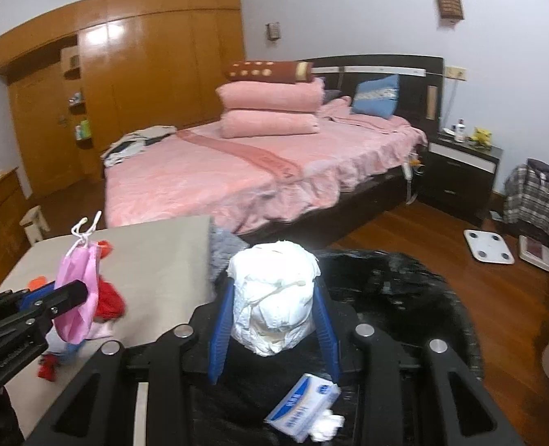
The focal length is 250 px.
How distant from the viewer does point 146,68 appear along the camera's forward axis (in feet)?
8.138

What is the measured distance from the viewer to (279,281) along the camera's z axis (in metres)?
0.114

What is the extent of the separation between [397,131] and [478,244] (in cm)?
88.2

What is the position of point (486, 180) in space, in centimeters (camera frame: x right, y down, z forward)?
(124.7, -24.4, 107.2)

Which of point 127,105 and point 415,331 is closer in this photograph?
point 415,331

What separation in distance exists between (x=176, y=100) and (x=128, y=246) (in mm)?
3160

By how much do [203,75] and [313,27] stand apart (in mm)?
1689

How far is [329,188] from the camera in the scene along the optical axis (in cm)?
107.6

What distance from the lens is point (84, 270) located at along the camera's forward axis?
0.155 m

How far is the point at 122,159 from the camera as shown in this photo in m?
1.406

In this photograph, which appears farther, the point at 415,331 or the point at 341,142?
the point at 341,142

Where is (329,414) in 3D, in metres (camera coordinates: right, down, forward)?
(0.081, 0.282, 0.285)

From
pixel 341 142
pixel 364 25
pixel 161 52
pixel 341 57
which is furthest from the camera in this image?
pixel 161 52

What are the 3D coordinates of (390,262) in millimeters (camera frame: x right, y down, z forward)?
(163, 56, 326)

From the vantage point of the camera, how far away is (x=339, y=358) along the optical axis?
7.0 centimetres

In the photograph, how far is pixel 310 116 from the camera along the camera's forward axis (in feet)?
4.483

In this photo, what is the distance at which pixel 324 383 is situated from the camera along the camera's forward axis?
1.011 ft

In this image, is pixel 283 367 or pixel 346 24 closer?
pixel 283 367

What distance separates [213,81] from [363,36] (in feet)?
7.279

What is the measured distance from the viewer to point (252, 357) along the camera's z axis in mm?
313

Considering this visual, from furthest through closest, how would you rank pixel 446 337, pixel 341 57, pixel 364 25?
pixel 341 57
pixel 364 25
pixel 446 337

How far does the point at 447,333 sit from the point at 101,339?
1.499 feet

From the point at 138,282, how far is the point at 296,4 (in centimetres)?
312.2
